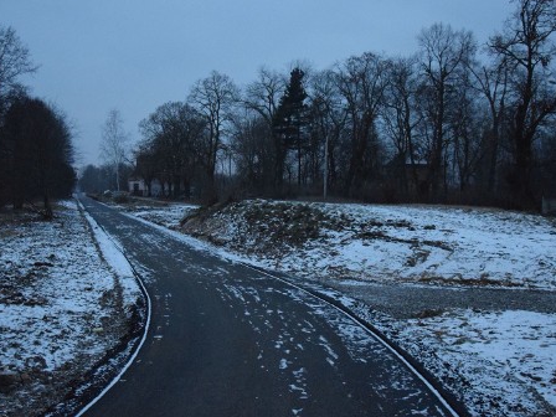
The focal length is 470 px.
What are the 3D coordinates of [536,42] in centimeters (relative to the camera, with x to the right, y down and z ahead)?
(1798, -1150, 3384)

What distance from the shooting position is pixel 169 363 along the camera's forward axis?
284 inches

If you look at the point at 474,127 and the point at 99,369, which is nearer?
the point at 99,369

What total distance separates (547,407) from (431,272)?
969cm

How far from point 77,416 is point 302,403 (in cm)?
267

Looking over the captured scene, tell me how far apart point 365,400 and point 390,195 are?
107ft

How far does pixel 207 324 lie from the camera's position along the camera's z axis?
954 centimetres

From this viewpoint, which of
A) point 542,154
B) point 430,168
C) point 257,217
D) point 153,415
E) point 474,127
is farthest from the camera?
point 542,154

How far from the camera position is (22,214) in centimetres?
3743

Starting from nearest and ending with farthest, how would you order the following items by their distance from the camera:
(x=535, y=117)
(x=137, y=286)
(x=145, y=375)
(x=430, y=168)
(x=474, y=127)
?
(x=145, y=375) → (x=137, y=286) → (x=535, y=117) → (x=430, y=168) → (x=474, y=127)

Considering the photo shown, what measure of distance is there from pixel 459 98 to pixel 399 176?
462 inches

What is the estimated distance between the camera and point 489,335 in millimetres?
8770

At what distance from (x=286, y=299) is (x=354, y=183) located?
44.0m

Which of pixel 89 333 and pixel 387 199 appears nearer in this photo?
pixel 89 333

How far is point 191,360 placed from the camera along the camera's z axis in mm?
7358

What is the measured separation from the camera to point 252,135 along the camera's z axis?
6105cm

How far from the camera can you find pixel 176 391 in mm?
6096

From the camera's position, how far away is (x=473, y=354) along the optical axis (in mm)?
7823

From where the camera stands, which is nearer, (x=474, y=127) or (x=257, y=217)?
(x=257, y=217)

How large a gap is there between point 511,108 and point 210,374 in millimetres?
38766

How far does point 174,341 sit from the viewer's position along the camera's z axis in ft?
27.3

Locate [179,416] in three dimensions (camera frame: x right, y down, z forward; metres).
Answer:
(-1.15, 2.42, 5.36)

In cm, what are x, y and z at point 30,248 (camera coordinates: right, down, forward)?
(-971, 159, 1814)
